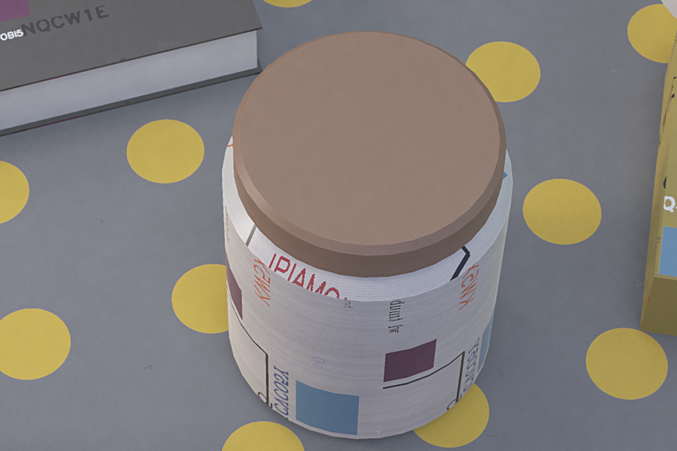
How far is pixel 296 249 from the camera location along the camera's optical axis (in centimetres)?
59.2

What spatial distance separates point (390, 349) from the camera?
62.1 centimetres

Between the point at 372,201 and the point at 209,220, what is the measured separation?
133mm

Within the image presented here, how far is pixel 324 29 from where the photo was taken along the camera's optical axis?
0.76 metres

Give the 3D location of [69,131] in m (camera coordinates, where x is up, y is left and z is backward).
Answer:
(0.031, 0.088, -0.731)

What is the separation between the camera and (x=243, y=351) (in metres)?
0.66

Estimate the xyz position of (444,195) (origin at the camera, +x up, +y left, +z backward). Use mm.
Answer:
(8, -28, -592)

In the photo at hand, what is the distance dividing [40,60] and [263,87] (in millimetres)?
130

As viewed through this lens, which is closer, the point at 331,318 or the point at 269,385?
the point at 331,318

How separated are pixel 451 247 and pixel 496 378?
101 mm

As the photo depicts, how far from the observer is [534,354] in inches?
27.13

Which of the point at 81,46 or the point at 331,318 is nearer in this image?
the point at 331,318

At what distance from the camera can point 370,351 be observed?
2.038ft

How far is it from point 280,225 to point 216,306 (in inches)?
4.45

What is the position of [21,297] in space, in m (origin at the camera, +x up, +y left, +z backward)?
(-0.022, 0.099, -0.697)

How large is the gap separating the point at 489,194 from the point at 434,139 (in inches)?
0.87

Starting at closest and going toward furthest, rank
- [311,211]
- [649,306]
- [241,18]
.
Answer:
[311,211] → [649,306] → [241,18]

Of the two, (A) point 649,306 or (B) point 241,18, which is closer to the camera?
(A) point 649,306

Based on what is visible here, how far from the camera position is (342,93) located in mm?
610

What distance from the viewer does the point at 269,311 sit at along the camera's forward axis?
62.2cm

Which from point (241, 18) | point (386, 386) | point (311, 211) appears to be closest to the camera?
point (311, 211)

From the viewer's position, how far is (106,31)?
722mm

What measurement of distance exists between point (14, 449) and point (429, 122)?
0.17 m
